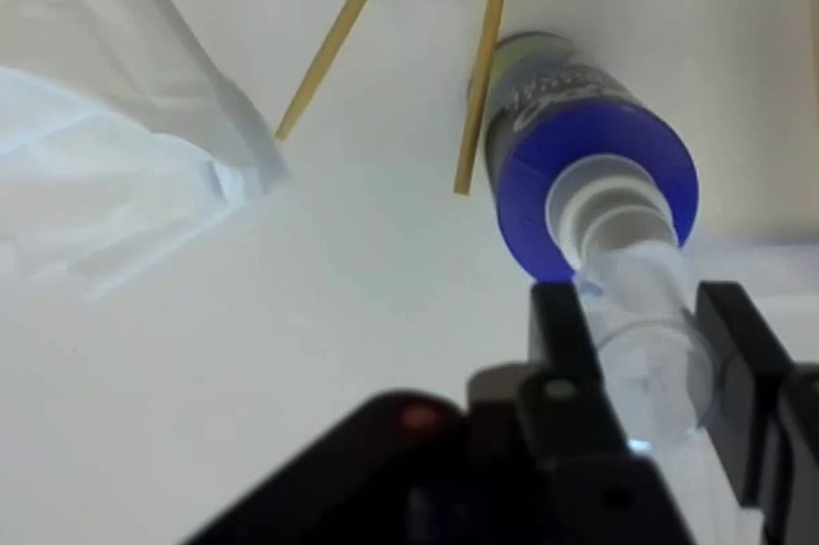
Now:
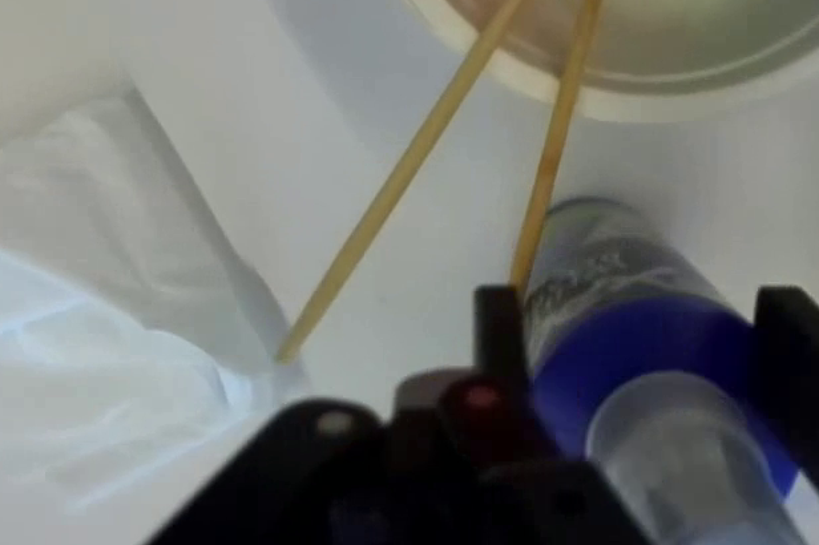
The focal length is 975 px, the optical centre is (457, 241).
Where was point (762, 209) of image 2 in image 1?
[661, 9]
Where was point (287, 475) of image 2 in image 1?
on the gripper
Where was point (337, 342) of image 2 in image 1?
[310, 143]
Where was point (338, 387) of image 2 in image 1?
[313, 179]
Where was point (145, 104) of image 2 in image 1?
out of view
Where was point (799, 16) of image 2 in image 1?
out of view
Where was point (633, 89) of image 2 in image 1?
out of view
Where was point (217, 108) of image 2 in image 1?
out of view
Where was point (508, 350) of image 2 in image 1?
on the gripper
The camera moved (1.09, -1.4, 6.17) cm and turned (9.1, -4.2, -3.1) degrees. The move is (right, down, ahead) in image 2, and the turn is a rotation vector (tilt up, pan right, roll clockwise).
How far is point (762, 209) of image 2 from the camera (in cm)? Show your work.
Match in image 1: (661, 9)
Lens distortion: small
Corrected for the turn = (661, 9) rotated by (-9.1, 4.2, 3.1) degrees = (739, 178)
Parallax in y = 178 − 209 = -31 px
Pixels from centre = 178 − 241 = -63 px
Depth = (focal length × move down − pixels from centre × move ahead) / parallax = (975 × (-1.4) − (-63) × 6.17) / (-31) = (-1365 − (-388.71)) / (-31) = -976.29 / (-31) = 31.5 cm
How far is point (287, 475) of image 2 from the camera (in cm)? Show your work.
Match in image 1: it moves with the camera, so can't triangulate
Depth ≈ 10.8 cm
